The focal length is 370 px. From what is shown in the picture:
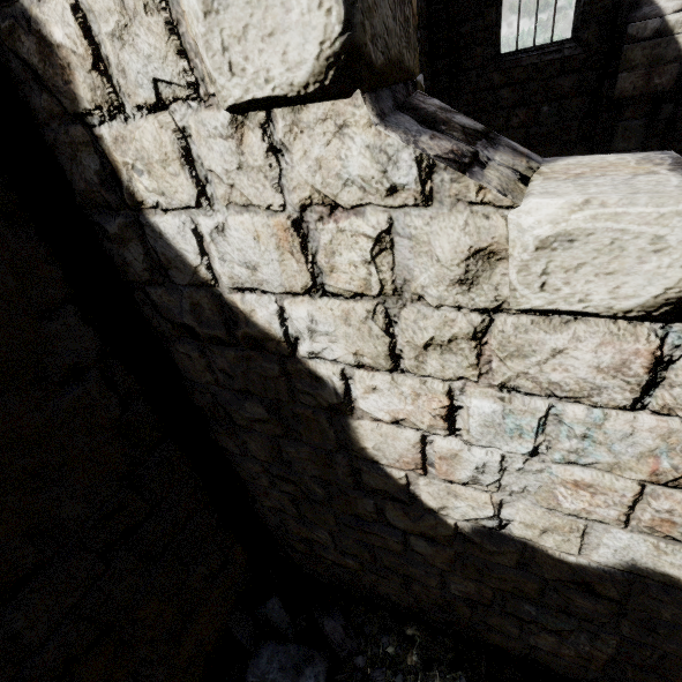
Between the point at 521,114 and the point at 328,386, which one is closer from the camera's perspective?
the point at 328,386

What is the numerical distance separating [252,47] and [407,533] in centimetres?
347

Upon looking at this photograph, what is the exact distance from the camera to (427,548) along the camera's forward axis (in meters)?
3.26

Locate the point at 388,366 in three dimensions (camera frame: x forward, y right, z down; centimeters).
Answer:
(211, 27, 14)

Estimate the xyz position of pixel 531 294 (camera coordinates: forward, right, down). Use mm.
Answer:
(1509, 784, -191)

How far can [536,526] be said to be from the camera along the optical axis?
2466 mm

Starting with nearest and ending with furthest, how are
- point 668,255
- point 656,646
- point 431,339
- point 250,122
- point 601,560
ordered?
point 668,255 → point 250,122 → point 431,339 → point 601,560 → point 656,646

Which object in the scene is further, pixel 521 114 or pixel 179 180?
pixel 521 114

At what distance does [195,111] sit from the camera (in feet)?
5.33

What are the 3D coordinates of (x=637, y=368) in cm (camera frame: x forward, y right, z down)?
(154, 125, 12)

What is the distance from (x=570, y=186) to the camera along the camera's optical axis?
1391 millimetres

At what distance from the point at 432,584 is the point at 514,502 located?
1.89m

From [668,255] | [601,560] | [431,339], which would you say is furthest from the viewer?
[601,560]

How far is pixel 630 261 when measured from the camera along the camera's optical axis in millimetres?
1287

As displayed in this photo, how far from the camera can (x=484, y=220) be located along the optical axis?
4.68ft

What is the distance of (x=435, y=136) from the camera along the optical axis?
1.52 metres

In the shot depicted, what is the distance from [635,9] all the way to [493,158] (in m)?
9.49

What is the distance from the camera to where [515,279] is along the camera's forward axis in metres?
1.51

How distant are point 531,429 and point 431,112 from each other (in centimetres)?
167

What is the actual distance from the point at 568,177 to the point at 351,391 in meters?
1.58

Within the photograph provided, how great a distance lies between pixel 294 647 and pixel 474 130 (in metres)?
5.52

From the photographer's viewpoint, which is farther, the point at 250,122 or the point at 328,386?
the point at 328,386

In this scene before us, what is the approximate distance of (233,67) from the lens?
4.66 ft
